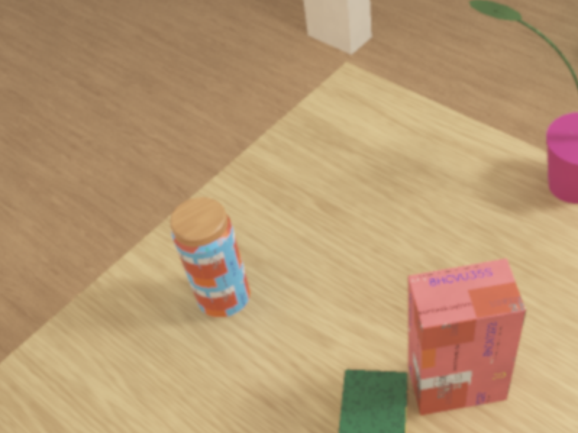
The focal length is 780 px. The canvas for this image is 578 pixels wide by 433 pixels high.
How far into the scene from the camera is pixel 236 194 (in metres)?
1.04

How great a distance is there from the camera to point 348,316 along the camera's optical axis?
0.89 meters

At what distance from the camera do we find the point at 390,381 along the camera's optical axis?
793 mm

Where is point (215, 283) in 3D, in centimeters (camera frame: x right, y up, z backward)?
(-8.0, -7.4, -85.7)

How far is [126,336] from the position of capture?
0.92 m

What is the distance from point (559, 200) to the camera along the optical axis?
967mm

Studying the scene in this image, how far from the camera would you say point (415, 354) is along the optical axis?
0.76 m

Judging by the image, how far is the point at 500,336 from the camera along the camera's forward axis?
0.70 m

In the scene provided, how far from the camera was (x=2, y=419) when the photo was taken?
0.86 metres

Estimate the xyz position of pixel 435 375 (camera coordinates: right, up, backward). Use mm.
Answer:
(142, -154, -739)

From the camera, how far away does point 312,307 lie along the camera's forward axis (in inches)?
35.76

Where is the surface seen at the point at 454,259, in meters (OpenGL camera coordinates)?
(0.200, -0.053, -0.928)
